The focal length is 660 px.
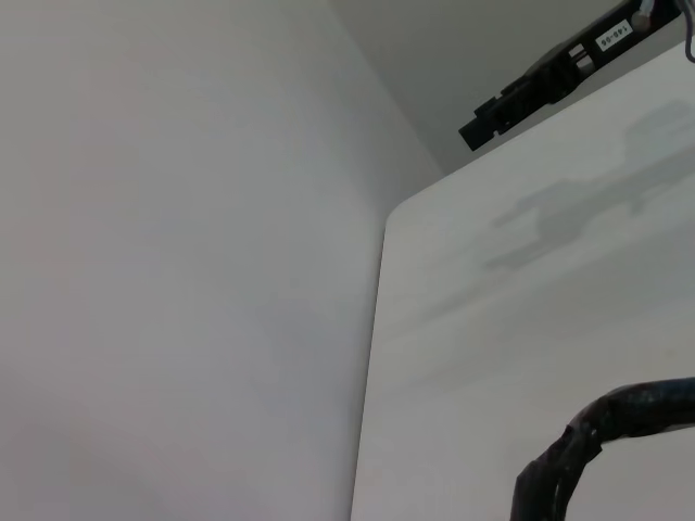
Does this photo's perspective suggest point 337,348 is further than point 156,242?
Yes

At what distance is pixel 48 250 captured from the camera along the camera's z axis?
1.219 ft

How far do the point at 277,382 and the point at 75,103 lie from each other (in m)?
0.24

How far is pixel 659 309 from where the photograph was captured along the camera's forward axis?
44.5 cm

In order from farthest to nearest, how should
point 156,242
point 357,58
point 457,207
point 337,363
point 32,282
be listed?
point 357,58, point 457,207, point 337,363, point 156,242, point 32,282

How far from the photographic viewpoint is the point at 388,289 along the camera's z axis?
2.307 ft

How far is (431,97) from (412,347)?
491mm

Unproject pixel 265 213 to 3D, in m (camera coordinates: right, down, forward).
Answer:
(-0.067, -0.045, 0.590)

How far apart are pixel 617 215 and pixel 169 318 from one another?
0.36 metres

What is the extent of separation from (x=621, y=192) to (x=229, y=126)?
34.3cm

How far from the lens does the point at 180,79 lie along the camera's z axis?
556 mm

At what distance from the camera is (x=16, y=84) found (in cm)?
40.0

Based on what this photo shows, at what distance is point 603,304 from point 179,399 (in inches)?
11.93

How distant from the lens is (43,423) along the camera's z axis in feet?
1.06

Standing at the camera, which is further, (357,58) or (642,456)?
(357,58)

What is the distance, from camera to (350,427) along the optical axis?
22.34 inches

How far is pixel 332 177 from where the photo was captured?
0.75 meters

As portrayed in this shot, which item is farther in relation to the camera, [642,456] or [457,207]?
[457,207]

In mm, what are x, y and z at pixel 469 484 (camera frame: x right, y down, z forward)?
(86, 148, 444)

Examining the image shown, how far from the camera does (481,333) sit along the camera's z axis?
0.55 metres

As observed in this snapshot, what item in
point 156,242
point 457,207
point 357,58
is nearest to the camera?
point 156,242

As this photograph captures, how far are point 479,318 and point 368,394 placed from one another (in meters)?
0.12

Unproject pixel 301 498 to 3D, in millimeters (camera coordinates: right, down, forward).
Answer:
(-28, 168, 474)
